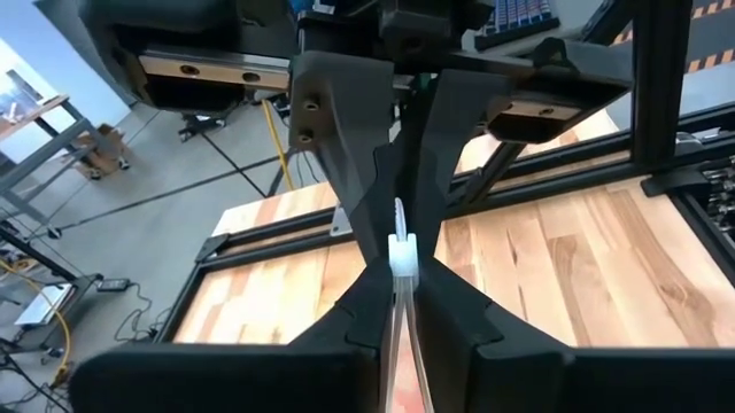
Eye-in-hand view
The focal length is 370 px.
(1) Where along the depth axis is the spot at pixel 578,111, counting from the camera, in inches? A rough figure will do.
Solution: The spot at pixel 578,111 is at a depth of 6 inches.
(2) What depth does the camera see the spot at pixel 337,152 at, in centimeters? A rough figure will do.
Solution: The z-distance from the camera to the spot at pixel 337,152 is 14 centimeters.
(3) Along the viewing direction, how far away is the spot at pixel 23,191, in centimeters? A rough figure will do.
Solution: From the viewpoint of this photo, the spot at pixel 23,191 is 345 centimeters away.
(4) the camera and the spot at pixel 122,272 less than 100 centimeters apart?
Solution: no
